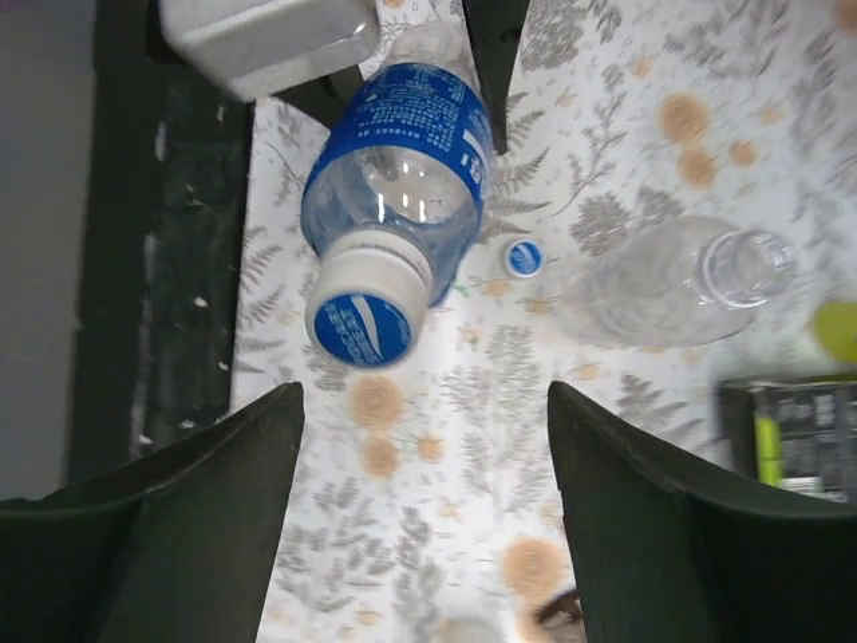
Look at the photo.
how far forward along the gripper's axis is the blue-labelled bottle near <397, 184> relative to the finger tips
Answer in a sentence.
The remaining forward travel before the fingers are even with the blue-labelled bottle near <397, 184> is 1.8 inches.

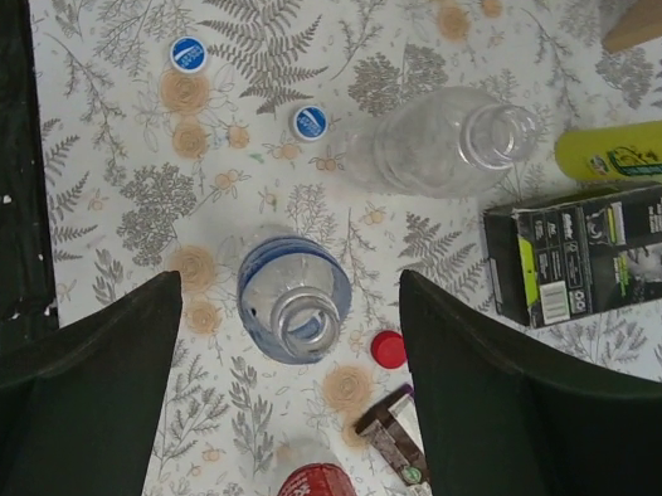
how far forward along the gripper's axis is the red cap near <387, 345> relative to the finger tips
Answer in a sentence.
The remaining forward travel before the fingers are even with the red cap near <387, 345> is 4.3 inches.

